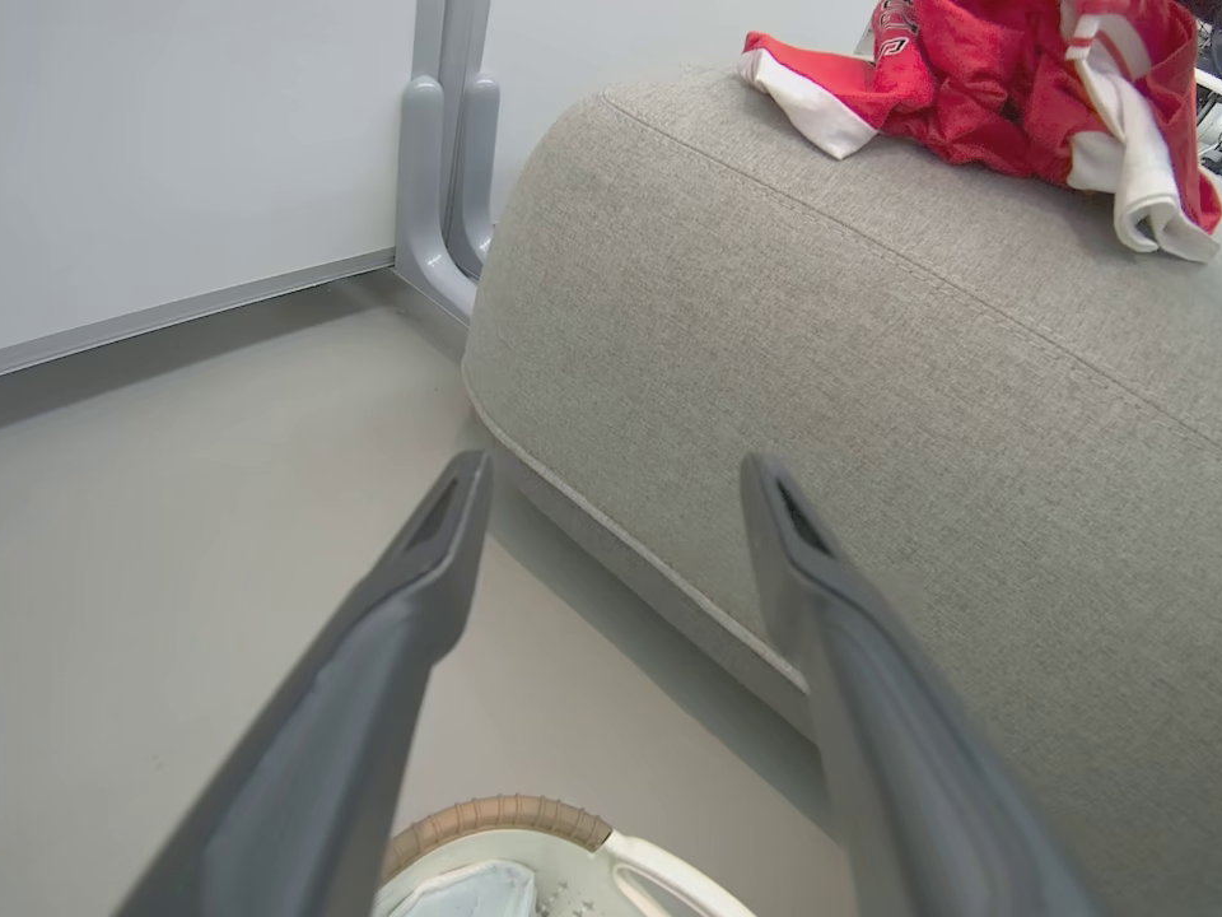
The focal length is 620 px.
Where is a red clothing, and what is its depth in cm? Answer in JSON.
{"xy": [992, 88], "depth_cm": 26.5}
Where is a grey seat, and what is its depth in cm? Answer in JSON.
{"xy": [928, 383], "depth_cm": 25.2}
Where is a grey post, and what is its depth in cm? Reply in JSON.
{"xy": [446, 167], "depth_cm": 59.8}
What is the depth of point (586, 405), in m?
0.353
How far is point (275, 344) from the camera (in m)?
0.578
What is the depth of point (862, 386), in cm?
26.3
